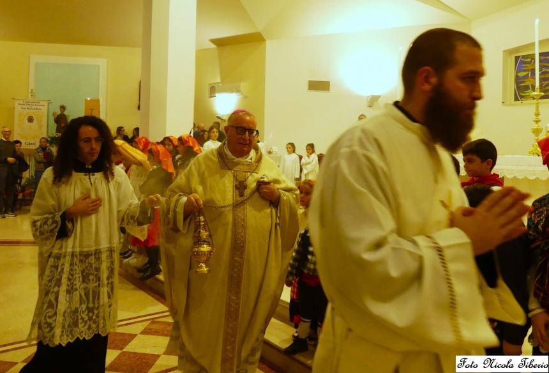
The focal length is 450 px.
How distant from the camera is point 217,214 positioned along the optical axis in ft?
10.3

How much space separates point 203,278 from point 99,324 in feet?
2.36

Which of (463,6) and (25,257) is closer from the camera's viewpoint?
(25,257)

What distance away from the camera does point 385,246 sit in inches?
43.6

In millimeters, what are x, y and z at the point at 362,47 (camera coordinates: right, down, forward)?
(2740, -4303, 13922)

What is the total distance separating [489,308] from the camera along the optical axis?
1.36m

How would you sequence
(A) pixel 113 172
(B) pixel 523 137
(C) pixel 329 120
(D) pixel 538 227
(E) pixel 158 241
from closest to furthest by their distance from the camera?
1. (D) pixel 538 227
2. (A) pixel 113 172
3. (E) pixel 158 241
4. (B) pixel 523 137
5. (C) pixel 329 120

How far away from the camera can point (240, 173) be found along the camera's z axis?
10.7 ft

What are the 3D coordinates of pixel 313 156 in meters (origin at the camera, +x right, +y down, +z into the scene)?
(1.16, -0.90, 13.31)

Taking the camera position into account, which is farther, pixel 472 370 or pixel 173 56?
pixel 173 56

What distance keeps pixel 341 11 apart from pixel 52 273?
12.4 meters

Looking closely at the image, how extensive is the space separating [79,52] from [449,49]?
17473mm

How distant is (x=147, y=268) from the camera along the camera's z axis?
5668 mm

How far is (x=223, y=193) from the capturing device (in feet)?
10.4

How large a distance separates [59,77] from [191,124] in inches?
439

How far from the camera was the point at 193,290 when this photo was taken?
3.12 meters

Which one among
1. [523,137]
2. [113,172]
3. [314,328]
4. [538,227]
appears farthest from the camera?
[523,137]

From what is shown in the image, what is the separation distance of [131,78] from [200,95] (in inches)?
107

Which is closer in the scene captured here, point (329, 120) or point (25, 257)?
point (25, 257)

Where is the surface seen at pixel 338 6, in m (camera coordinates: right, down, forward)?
(1.85, -5.19, 12.92)

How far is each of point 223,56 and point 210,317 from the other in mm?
13588

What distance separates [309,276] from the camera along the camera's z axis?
3.27m

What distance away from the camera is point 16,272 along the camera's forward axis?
5.90m
